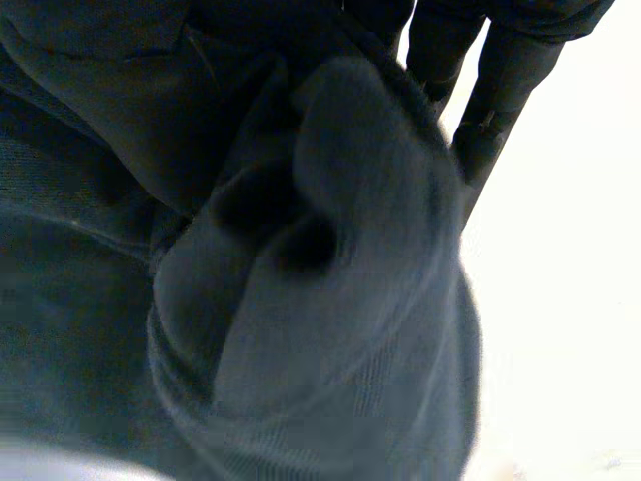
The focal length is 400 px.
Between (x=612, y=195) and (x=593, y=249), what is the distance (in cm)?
7.4

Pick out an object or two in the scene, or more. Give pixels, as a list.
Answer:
- dark cloth (331, 302)

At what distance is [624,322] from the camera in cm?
46.0

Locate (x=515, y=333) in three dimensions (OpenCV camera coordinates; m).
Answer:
(0.244, 0.118, 0.483)

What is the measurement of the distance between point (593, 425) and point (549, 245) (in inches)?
8.33

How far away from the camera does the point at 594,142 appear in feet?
1.672

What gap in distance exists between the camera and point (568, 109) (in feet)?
1.725

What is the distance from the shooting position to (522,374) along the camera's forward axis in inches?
18.55

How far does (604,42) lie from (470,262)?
0.356 metres

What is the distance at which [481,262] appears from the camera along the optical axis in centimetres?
50.9

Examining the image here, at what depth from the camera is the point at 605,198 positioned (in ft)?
1.617

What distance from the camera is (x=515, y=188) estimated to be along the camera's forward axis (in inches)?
20.44

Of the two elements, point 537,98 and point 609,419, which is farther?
point 537,98

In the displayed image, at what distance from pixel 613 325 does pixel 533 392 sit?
0.404 ft

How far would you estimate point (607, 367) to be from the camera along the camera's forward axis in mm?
454

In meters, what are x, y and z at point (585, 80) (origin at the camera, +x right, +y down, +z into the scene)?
(0.364, -0.212, 0.529)
